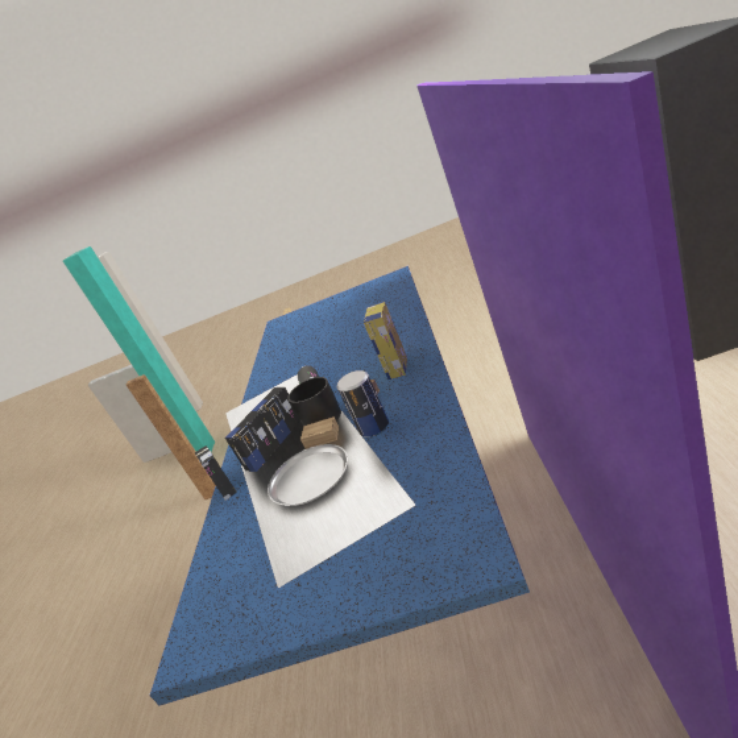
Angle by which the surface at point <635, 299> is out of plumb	0°
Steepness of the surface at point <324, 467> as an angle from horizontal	0°
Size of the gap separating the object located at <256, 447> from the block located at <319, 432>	2.5 inches
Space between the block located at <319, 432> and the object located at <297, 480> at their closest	0.7 inches
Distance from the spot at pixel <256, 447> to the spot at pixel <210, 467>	4.5 inches
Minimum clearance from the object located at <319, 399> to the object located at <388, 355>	5.0 inches
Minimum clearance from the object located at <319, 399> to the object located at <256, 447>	0.6 inches
